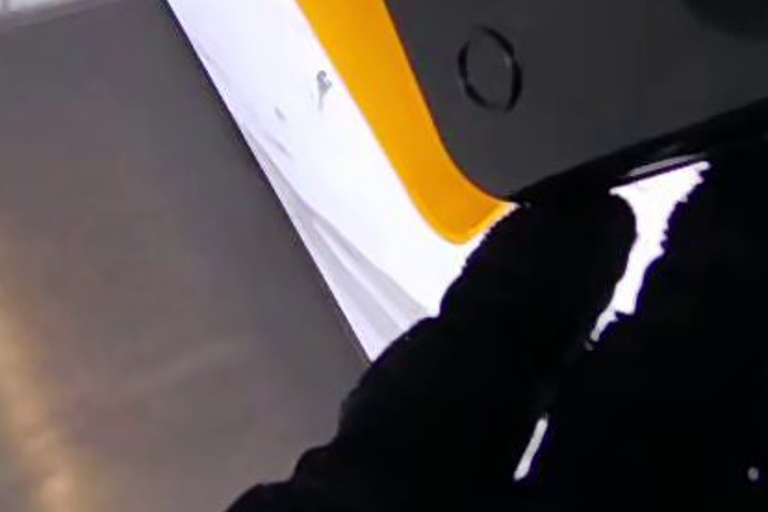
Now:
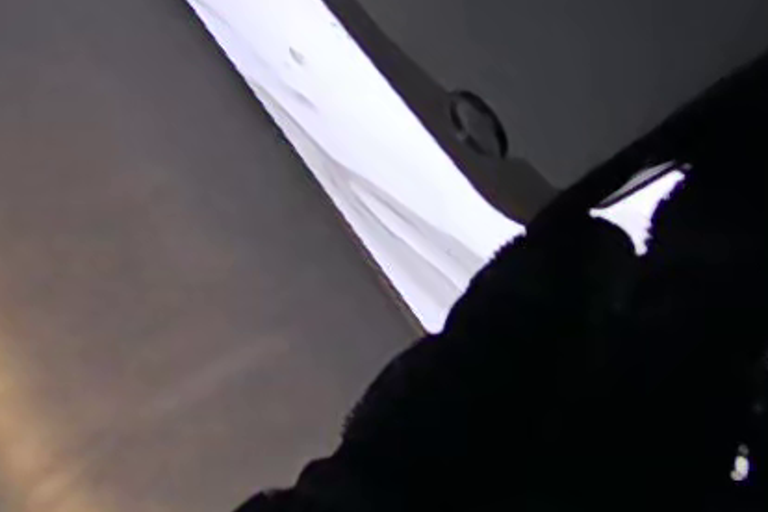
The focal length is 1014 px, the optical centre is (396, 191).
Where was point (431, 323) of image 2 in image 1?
[368, 343]
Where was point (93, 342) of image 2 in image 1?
[90, 328]
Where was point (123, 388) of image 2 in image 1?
[110, 368]
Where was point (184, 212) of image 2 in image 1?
[176, 230]
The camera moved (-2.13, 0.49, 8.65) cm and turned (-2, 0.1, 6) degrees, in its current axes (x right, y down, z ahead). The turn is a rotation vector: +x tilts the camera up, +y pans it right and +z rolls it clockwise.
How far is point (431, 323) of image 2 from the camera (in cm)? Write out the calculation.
Match in image 1: (368, 343)
Lens distortion: small
Corrected for the turn = (368, 343) rotated by (2, -0.1, -6) degrees = (380, 309)
Disparity in x = 380 − 431 = -51 px
Pixels from centre = 380 − 396 = -16 px
Depth = (focal length × move right − pixels from centre × move ahead) / disparity = (1014 × (-2.13) − (-16) × 8.65) / (-51) = (-2159.82 − (-138.4)) / (-51) = -2021.42 / (-51) = 39.6 cm
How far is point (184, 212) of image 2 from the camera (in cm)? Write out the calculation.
Match in image 1: (176, 230)
Lens distortion: small
Corrected for the turn = (176, 230) rotated by (2, -0.1, -6) degrees = (178, 218)
Disparity in x = 178 − 184 = -6 px, too small to triangulate
Depth ≈ 40.6 cm
